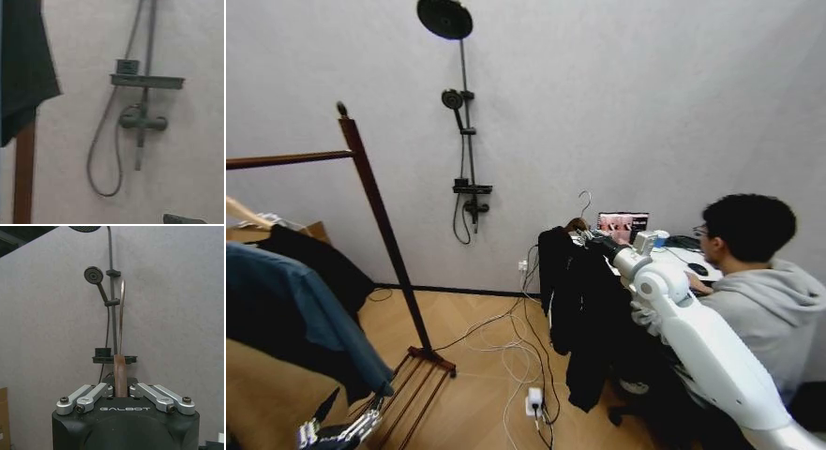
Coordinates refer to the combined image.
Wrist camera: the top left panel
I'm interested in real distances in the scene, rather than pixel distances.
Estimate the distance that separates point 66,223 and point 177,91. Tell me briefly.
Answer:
Straight line: 0.76 m.
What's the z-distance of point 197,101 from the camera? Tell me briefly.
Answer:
1.53 m or so.
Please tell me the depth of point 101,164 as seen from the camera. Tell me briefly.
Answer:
It's 1.58 m away.
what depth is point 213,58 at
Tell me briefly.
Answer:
It's 1.52 m away.
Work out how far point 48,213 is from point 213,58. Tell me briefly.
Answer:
Estimated: 0.97 m.
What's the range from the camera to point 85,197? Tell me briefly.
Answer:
Somewhere near 1.59 m.
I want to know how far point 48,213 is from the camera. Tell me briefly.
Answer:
1.61 m.
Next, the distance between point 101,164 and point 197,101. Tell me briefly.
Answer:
About 0.47 m, straight-line.
